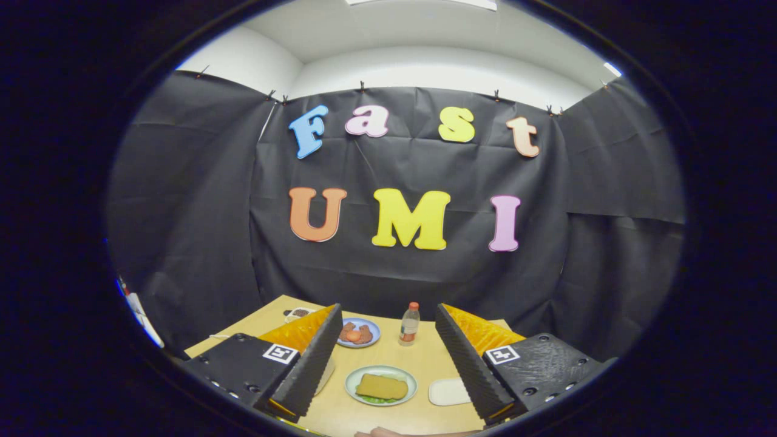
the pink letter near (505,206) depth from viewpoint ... 84.8 centimeters
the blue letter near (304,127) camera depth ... 97.3 centimeters
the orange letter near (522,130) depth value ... 80.5 centimeters
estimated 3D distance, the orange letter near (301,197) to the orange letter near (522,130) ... 131.1 centimeters
